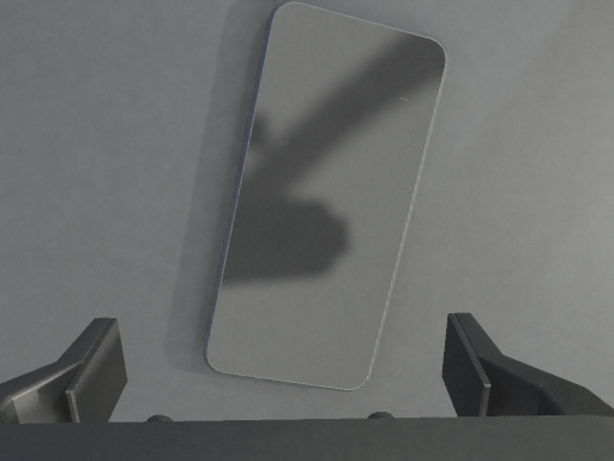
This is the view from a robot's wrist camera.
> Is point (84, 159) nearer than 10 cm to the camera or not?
nope
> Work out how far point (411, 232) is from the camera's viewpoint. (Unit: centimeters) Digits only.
21.3
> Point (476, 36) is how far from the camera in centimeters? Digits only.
20.2
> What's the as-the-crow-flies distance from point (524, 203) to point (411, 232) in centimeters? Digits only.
4.9
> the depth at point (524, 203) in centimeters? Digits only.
21.7
